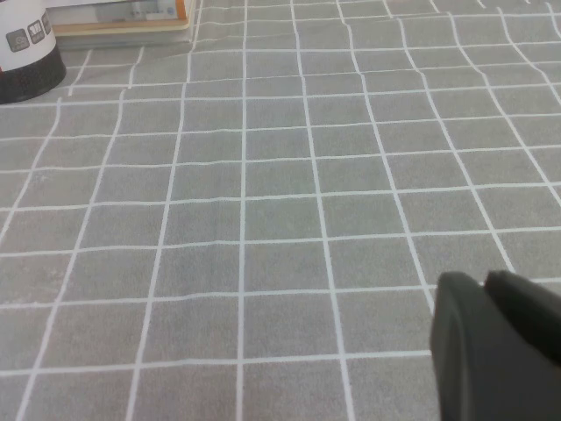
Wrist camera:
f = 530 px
Operator: How much distance separates the camera from the spot at pixel 504,344? (Unit: centimetres) Just the number.
Robot: 8.7
Operator: How much distance separates the camera from the spot at pixel 289,48? (Unit: centimetres) Just the number.
Robot: 45.9
Operator: How much distance separates the camera from the spot at pixel 40,195? (Unit: centimetres) Just the number.
Robot: 33.4
Operator: How much distance separates the camera from the spot at pixel 83,96? (Unit: centimetres) Just the number.
Robot: 41.7
Operator: How much distance separates the camera from the spot at pixel 32,105? (Unit: centimetres) Just the number.
Robot: 41.1
Operator: How much distance separates the camera from the spot at pixel 531,67? (Unit: centimetres) Just the number.
Robot: 41.7
Operator: How far into the scene is the spot at pixel 466,55, counting from the camera? (Unit: centimetres) Just the number.
Robot: 43.6
